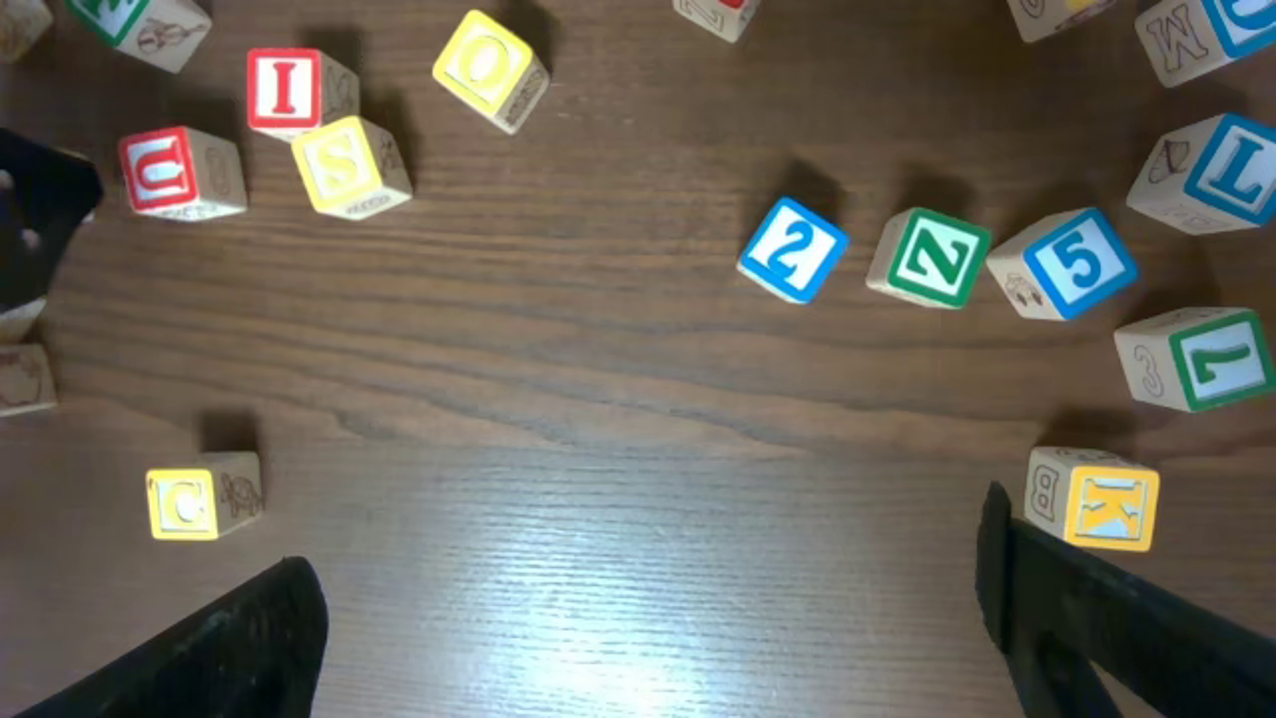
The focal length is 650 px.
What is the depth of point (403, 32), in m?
0.272
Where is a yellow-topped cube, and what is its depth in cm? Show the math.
Pixel: (489, 70)
Edges: (450, 40), (538, 103)
Size in pixels = √((538 − 450)² + (103 − 40)²) = 108 px
Actual size ≈ 4.0 cm
Depth = focal length × actual size ÷ size in pixels = 650 × 4.0 ÷ 108 = 24.1 cm
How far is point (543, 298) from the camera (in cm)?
27.7
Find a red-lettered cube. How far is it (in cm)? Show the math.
Pixel: (304, 88)
Edges: (303, 48), (303, 132)
Size in pixels = 132 − 48 = 84 px
Actual size ≈ 3.2 cm
Depth = focal length × actual size ÷ size in pixels = 650 × 3.2 ÷ 84 = 24.8 cm
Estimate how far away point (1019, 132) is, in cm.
25.3
